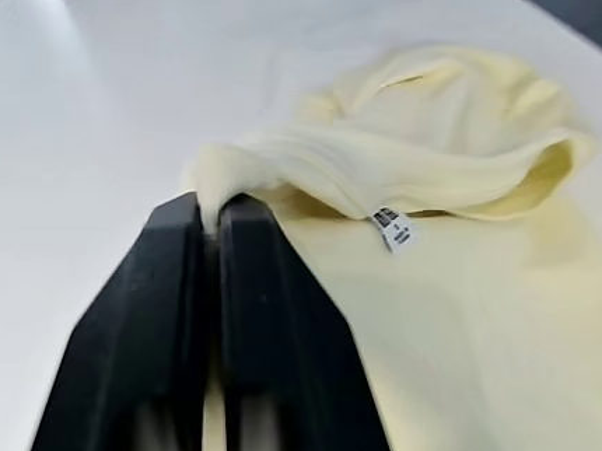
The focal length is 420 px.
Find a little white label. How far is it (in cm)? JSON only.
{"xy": [394, 224], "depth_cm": 19.7}
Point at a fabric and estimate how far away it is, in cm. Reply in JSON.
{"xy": [531, 383], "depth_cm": 14.9}
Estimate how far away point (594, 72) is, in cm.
28.0
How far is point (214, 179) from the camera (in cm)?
8.7
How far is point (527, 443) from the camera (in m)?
0.138
